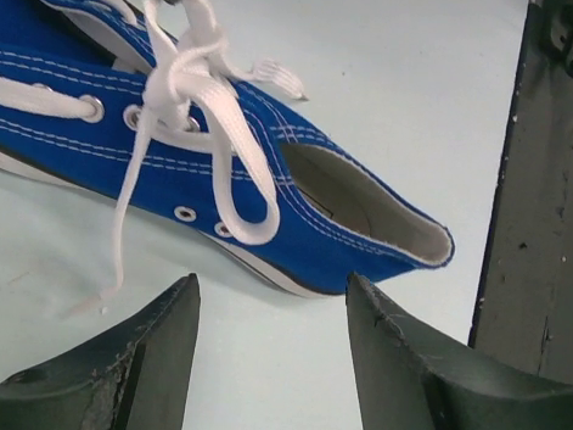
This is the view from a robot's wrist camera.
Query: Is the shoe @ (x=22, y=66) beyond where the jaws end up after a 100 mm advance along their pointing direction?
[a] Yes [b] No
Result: b
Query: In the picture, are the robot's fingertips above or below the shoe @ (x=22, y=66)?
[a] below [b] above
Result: a
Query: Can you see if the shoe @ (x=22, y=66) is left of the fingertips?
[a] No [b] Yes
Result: b
